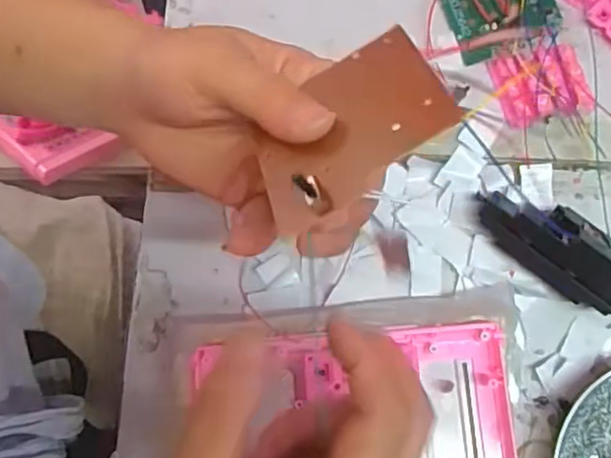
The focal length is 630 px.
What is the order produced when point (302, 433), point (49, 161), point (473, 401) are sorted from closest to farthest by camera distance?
point (302, 433) < point (473, 401) < point (49, 161)

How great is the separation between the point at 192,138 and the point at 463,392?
0.195 m

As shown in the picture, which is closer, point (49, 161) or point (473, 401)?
point (473, 401)

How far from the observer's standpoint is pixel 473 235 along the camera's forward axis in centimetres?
38.3

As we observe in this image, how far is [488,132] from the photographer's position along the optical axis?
1.266 ft

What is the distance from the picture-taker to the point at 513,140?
1.268 ft

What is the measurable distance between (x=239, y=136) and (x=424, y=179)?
0.150 metres

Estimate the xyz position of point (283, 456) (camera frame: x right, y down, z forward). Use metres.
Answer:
(-0.008, 0.088, 0.248)

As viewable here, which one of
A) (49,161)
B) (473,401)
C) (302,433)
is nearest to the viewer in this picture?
(302,433)

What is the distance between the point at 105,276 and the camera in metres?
0.438

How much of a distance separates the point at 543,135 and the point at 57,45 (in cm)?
28.0

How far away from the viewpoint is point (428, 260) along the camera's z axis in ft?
1.251

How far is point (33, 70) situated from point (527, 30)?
290 millimetres

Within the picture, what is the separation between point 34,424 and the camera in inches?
12.35

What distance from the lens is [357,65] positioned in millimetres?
246

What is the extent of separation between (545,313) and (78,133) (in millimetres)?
507

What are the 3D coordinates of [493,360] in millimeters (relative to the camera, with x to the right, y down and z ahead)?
(103, 71, 334)

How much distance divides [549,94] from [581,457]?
219 millimetres

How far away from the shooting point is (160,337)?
0.381 m

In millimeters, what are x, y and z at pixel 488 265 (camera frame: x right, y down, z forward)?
(112, 22, 374)

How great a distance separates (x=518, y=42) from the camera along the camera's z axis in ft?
1.281

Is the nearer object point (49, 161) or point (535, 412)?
point (535, 412)
